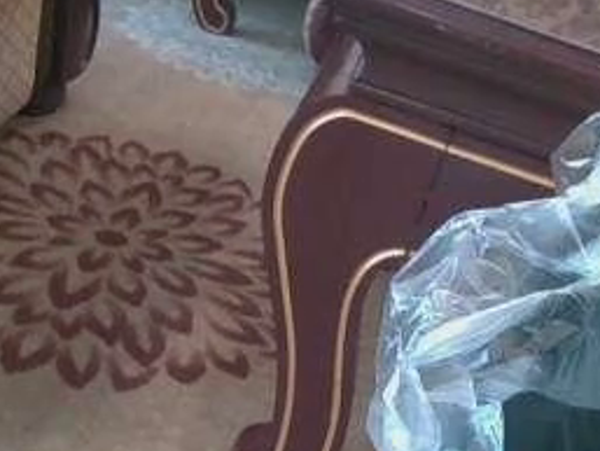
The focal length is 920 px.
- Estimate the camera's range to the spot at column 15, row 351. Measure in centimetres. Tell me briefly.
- Maybe 95.2 centimeters.
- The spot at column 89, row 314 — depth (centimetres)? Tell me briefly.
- Somewhere near 103.4 centimeters.
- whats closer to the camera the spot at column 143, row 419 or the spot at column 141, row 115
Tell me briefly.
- I'd say the spot at column 143, row 419.
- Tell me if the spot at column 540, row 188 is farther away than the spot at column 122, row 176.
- No
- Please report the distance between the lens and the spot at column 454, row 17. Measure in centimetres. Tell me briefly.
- 59.0 centimeters.
